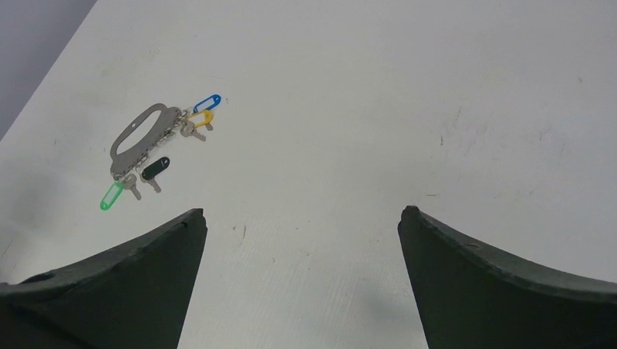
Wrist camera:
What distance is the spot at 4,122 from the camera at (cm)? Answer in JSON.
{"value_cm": 71.6}

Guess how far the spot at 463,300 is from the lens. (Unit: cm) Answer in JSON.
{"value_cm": 9.1}

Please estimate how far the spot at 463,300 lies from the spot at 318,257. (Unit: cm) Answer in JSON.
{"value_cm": 30.1}

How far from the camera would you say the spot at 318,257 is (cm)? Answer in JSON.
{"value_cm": 38.4}

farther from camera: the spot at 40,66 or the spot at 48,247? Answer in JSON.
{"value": "spot at 40,66"}

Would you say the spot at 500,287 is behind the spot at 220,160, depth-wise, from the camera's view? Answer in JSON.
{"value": false}

